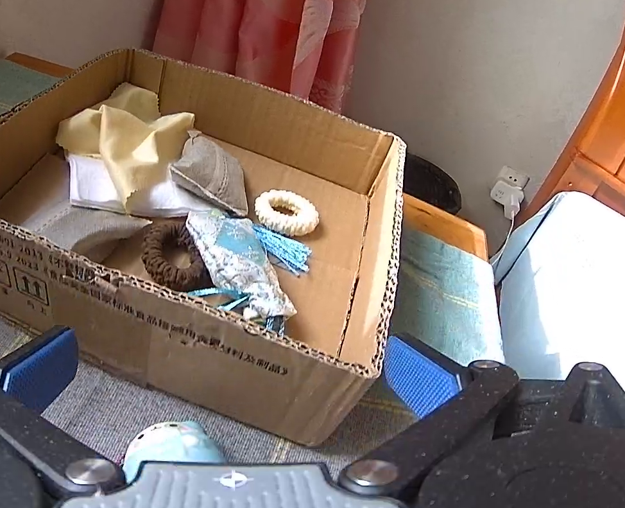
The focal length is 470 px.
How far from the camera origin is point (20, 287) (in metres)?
0.204

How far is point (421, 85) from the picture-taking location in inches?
44.69

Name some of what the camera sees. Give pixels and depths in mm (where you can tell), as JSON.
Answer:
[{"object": "brown ring", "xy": [172, 255]}, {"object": "pale yellow cloth", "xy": [128, 148], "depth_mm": 303}, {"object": "patterned sachet", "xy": [243, 277], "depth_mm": 256}, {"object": "folded white cloth", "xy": [108, 189], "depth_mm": 276}, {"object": "cardboard box", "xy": [185, 334], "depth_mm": 197}, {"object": "white ring", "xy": [286, 214]}]

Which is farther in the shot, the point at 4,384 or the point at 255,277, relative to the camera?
the point at 255,277

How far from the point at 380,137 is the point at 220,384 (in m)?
0.251

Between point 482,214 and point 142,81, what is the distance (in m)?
1.119

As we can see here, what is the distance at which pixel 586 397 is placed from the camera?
83 millimetres

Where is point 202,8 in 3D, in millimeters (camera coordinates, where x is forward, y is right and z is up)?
(724, -177, 420)

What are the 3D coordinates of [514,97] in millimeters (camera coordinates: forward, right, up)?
(1098, 530, 383)

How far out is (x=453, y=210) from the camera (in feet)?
3.661

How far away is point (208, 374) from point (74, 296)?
71 millimetres

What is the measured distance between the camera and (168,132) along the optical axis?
1.076 ft

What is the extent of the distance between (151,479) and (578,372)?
0.271 ft

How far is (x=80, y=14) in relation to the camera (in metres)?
0.542

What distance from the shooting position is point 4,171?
26.1cm

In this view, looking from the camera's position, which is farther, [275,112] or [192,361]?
[275,112]

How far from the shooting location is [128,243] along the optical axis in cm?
27.6

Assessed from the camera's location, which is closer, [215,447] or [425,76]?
[215,447]
